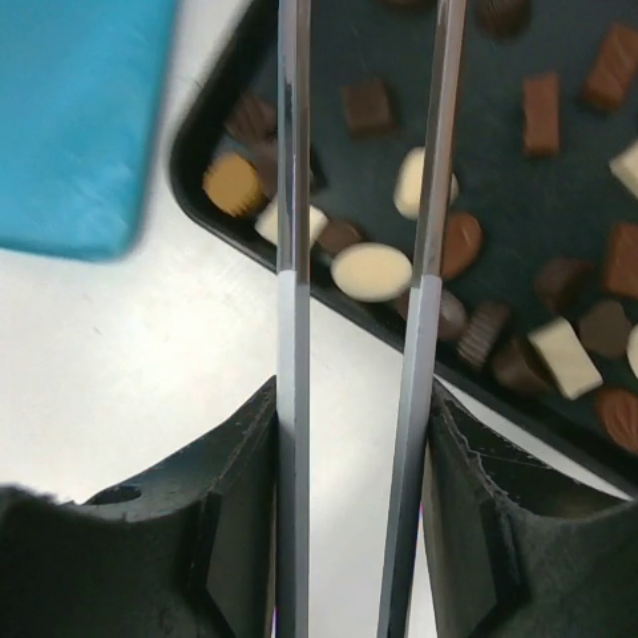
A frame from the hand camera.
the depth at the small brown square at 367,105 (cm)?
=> Roughly 29.1 centimeters.
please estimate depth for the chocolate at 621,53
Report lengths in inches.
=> It's about 10.8 inches away.
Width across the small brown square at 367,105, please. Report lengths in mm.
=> 23 millimeters wide.
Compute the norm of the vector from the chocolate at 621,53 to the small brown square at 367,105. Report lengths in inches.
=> Roughly 4.9 inches in a straight line.
